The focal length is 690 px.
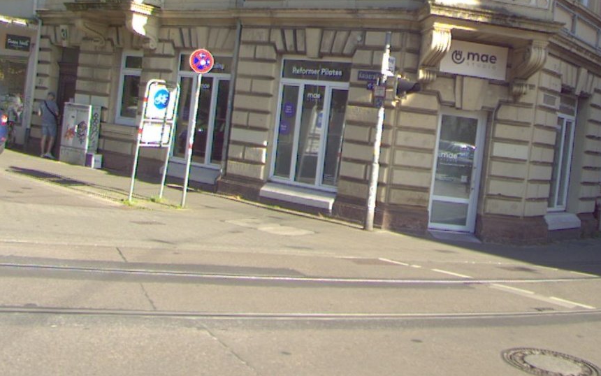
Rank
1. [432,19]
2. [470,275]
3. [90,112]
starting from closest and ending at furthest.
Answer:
[470,275] < [432,19] < [90,112]

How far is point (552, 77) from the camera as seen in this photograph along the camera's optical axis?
13083mm

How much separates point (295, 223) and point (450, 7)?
452cm

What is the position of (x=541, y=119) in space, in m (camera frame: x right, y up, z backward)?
(4.72, 1.28, -12.97)

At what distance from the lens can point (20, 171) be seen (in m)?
16.3

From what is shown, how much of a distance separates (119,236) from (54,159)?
451 inches

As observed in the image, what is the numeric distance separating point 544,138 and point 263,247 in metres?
6.78

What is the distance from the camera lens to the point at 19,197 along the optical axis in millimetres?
12163

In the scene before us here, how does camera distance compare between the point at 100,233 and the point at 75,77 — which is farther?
the point at 75,77

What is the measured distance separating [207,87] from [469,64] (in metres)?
6.50

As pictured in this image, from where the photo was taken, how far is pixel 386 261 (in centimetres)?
934

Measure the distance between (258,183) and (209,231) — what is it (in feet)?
14.1

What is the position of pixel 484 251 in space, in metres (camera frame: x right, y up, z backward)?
(3.14, -1.05, -11.53)

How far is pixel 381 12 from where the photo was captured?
12591mm

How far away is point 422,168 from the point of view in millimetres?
12720

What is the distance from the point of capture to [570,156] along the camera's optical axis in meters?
15.3

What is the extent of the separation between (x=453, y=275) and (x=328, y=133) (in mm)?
5772

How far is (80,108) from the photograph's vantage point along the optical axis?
18.4 meters

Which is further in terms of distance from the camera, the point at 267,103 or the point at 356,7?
the point at 267,103

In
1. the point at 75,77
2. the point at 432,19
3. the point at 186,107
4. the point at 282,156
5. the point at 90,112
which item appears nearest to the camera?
the point at 432,19

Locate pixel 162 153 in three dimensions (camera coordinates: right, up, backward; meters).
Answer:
(-3.24, 0.81, -17.02)

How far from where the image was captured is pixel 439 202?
1330 centimetres

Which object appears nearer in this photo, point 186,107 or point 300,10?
point 300,10
